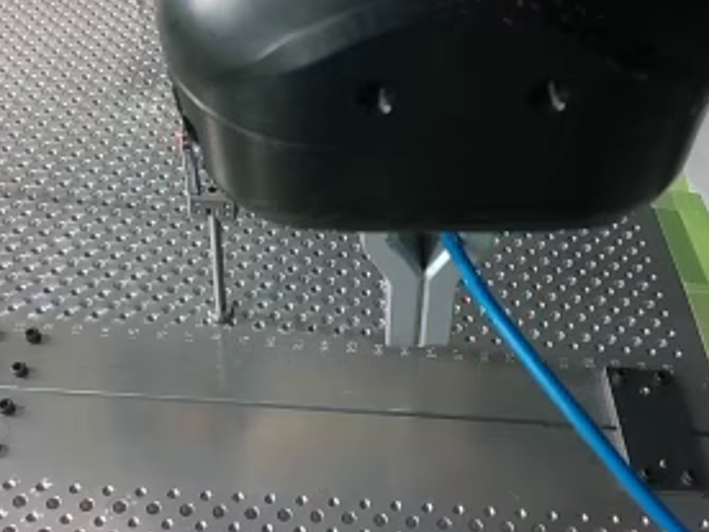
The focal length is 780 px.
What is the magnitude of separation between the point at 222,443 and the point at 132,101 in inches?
15.57

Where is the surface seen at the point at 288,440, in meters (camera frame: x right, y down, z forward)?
(-0.044, 0.117, 0.519)

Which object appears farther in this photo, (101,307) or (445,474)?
(101,307)

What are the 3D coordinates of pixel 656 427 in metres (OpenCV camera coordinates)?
(0.212, 0.114, 0.546)

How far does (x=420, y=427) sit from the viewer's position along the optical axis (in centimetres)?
53.3

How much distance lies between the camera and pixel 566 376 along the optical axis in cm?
57.5

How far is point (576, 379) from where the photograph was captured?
57.5 centimetres

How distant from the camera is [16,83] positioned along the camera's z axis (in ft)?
2.523

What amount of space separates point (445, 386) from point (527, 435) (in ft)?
0.216

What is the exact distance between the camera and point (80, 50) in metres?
0.818

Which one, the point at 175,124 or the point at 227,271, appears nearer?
the point at 227,271

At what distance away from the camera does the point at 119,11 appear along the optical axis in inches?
34.41

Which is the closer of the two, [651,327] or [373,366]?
[373,366]

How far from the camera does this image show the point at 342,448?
1.700 ft

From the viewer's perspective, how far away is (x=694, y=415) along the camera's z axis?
0.560m

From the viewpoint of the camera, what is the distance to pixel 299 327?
0.589 m

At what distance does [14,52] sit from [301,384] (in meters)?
0.499

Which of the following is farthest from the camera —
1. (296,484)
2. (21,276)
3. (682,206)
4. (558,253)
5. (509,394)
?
(682,206)

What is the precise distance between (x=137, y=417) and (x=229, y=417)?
6.1cm

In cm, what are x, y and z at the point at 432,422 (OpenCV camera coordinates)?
(5.4, 10.9, 53.7)

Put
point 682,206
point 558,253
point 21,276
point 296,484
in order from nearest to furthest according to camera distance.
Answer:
point 296,484 → point 21,276 → point 558,253 → point 682,206

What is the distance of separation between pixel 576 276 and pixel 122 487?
1.280ft

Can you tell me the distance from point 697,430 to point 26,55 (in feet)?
2.327
